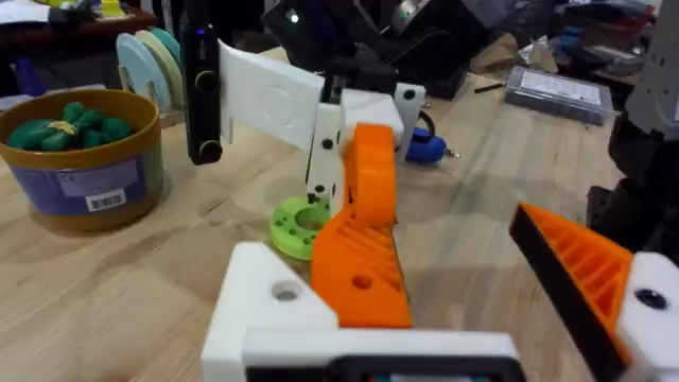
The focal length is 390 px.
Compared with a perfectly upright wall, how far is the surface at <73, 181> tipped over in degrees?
2°
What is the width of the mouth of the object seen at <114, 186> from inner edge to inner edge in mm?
134 millimeters
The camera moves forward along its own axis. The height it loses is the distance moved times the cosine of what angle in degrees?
54°
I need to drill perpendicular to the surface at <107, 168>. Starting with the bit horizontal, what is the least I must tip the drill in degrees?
5°
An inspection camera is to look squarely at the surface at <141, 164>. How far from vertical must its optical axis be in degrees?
84°
